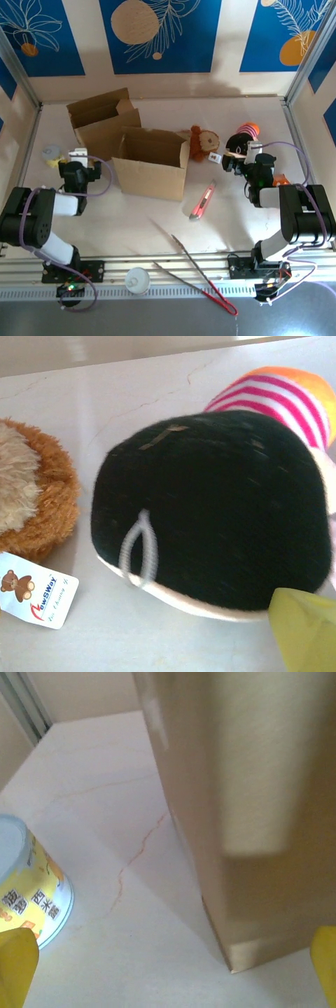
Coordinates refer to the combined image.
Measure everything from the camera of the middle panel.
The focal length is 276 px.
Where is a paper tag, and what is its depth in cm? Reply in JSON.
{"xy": [34, 598], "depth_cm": 16.6}
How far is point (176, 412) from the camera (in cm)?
28.3
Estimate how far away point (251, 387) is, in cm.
15.8
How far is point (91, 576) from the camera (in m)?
0.181
